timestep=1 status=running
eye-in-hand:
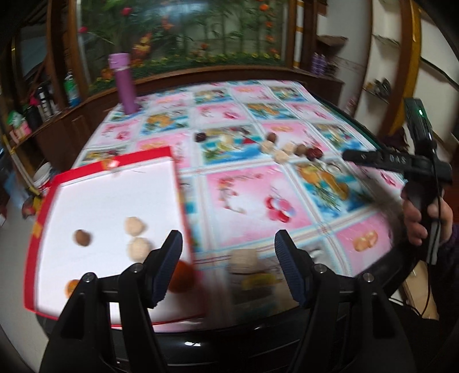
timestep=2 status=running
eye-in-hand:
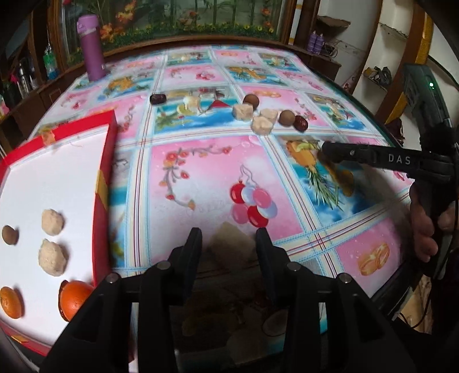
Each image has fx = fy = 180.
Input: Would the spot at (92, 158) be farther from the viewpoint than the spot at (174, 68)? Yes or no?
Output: No.
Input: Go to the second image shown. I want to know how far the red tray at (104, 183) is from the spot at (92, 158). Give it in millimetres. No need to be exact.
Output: Just about 65 millimetres.
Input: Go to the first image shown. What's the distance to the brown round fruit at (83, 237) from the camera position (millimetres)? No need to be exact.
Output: The brown round fruit at (83, 237) sits about 159 millimetres away.
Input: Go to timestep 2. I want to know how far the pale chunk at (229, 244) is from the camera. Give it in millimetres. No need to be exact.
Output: Maybe 125 millimetres.
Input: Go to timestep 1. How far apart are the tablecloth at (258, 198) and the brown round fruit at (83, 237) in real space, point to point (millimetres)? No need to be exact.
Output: They're about 243 millimetres apart.
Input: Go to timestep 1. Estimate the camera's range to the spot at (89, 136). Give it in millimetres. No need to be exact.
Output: 1117 millimetres.
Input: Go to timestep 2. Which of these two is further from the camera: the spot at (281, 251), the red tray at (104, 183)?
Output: The red tray at (104, 183) lies farther out.
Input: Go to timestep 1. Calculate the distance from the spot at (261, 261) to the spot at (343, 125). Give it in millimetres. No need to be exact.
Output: It comes to 480 millimetres.
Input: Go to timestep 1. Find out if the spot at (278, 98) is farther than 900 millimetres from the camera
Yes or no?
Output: No.
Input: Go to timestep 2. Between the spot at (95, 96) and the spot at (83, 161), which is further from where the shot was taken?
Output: The spot at (95, 96) is the more distant one.
